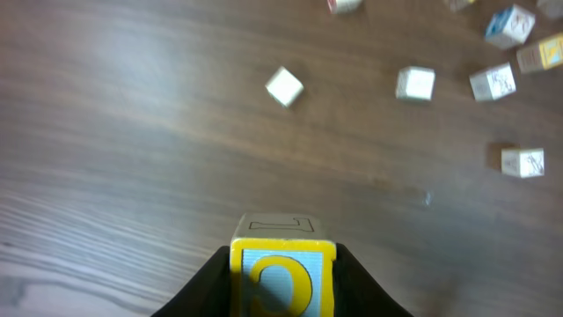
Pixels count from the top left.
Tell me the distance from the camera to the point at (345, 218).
37.0 cm
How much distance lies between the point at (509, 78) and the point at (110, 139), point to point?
47.8 cm
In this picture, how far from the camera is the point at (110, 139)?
34.5 cm
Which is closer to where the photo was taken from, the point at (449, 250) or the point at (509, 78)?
the point at (509, 78)
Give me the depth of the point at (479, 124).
36.4 cm
